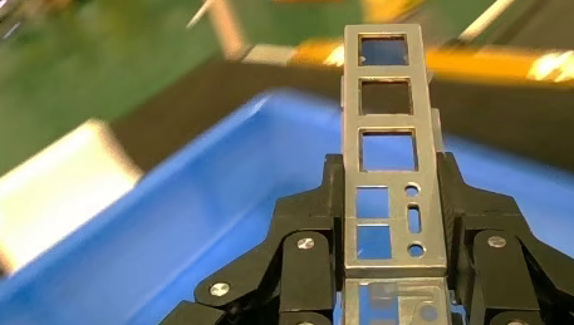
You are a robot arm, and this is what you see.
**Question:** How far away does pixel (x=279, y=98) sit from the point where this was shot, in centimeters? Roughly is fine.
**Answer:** About 40 cm.

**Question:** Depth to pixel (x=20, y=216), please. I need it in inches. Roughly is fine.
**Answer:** About 18 in.

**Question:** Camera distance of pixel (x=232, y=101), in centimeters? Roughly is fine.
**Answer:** About 69 cm.

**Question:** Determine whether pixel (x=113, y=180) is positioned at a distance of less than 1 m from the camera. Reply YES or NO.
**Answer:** YES.

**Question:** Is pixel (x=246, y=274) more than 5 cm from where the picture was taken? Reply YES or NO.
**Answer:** YES.

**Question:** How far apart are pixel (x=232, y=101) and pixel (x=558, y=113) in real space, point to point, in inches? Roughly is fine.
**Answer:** About 15 in.

